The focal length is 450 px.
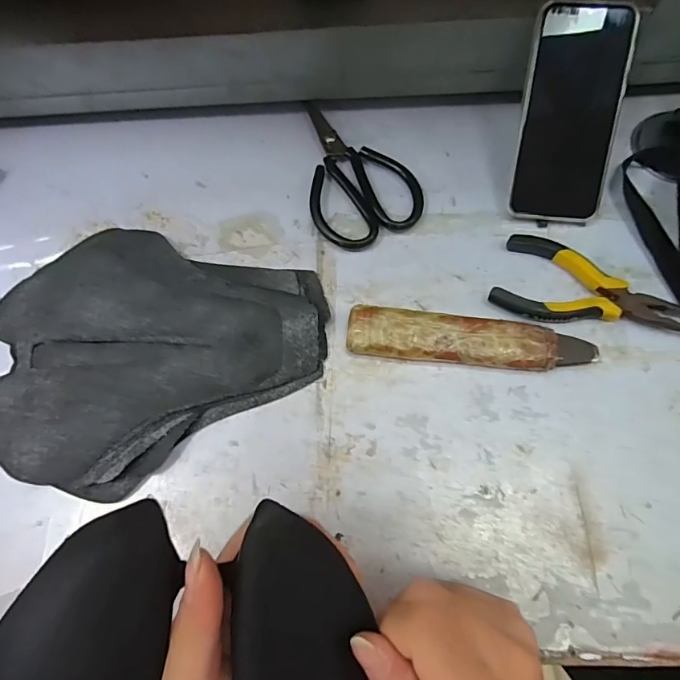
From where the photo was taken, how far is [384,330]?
35.5 centimetres

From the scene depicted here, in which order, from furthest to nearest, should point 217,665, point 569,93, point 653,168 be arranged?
point 653,168 > point 569,93 > point 217,665

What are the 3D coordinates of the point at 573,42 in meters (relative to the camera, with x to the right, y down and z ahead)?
(0.186, -0.236, 0.354)

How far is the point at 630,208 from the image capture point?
39.6 centimetres

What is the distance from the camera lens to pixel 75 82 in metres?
0.412

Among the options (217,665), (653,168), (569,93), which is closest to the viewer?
(217,665)

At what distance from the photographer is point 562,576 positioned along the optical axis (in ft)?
1.000

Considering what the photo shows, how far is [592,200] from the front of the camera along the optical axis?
38.4 cm

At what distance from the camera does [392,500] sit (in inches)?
12.93

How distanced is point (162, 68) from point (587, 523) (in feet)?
1.660

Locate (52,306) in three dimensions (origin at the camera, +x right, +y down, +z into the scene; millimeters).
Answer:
(-242, -29, 383)

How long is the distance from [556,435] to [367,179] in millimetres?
272

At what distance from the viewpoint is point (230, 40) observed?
381 millimetres

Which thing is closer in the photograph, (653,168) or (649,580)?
(649,580)

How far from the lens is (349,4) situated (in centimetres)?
37.2

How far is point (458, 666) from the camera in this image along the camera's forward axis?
0.188 meters

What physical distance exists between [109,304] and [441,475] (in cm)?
30.0

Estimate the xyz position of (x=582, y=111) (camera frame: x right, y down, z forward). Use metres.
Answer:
(0.201, -0.189, 0.369)

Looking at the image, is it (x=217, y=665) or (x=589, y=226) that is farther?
(x=589, y=226)

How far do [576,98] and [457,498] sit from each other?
33.4 centimetres

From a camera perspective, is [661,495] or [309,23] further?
[309,23]

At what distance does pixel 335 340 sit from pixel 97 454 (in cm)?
20.0

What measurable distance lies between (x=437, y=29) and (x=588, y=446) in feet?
1.150
